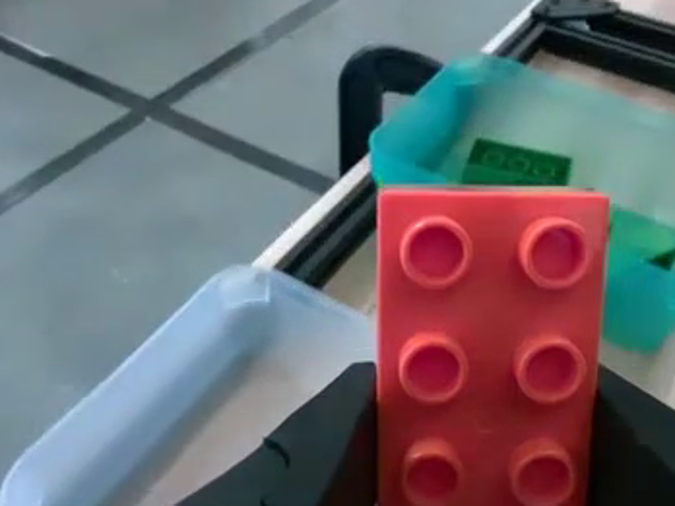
The point at (66, 39) lies at roughly 2288 millimetres from the camera.
The range from the camera to the red two-by-four studded block seen at (487, 398) is 85 millimetres.
In this image, the depth of the point at (606, 169) is roughly 391 millimetres.
The camera sees the point at (24, 78) at a depth of 2130 millimetres.
